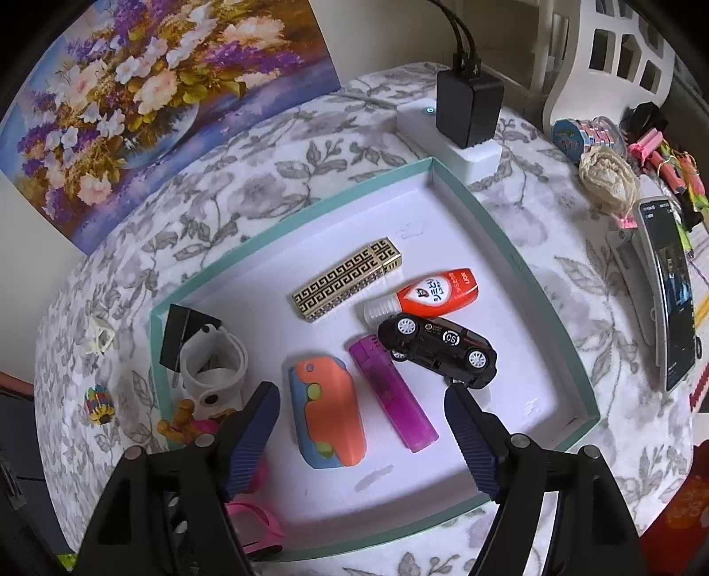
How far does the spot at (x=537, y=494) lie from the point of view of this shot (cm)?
4.6 centimetres.
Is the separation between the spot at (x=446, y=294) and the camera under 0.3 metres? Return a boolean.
True
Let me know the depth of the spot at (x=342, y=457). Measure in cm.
14.5 centimetres.
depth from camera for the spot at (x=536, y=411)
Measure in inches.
5.8 inches.
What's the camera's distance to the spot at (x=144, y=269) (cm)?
26.7 centimetres.
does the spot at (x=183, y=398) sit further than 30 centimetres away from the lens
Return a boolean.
False
